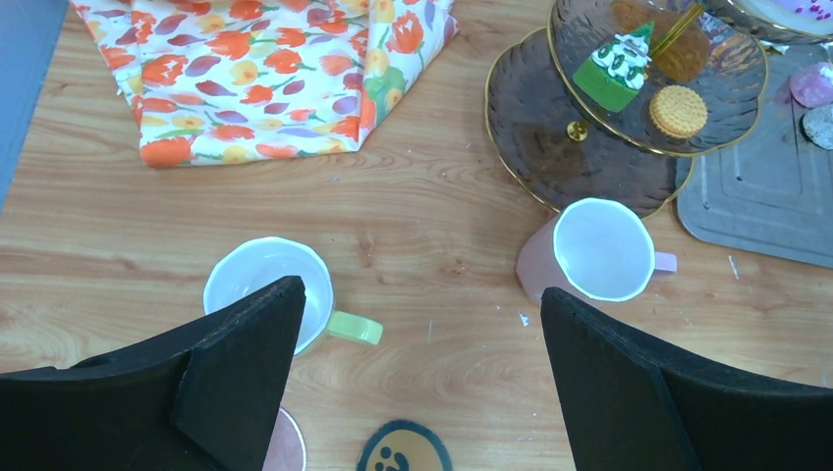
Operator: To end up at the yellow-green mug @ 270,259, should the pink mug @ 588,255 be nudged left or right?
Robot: left
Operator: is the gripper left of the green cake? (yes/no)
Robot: Yes
